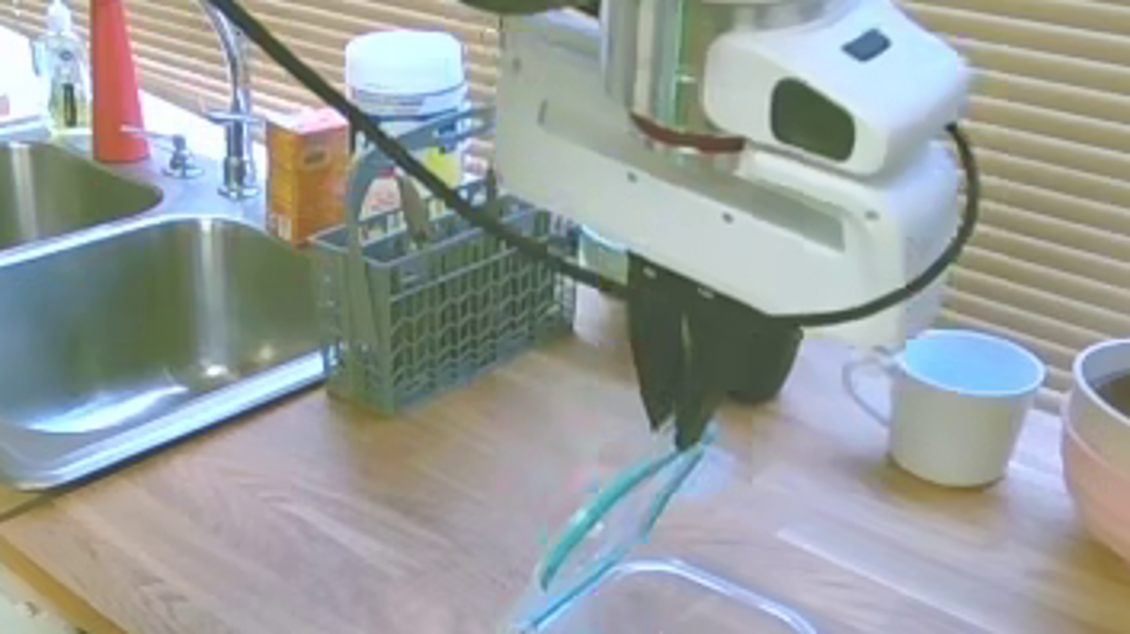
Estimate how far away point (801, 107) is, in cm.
40.9
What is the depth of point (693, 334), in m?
0.53
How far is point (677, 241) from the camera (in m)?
0.50
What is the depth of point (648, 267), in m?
0.53
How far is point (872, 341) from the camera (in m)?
0.46
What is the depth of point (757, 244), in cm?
47.0
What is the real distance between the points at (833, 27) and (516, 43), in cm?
13.5
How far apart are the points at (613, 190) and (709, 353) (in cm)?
7.9
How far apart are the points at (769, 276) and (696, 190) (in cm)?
4.3
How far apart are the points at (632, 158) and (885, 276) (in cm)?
11.3
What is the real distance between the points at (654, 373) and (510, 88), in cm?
13.7
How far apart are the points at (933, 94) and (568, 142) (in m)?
0.15
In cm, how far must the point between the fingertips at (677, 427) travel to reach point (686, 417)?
2.5
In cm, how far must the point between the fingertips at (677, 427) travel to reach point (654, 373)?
3.7
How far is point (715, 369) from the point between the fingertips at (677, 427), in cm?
4.4
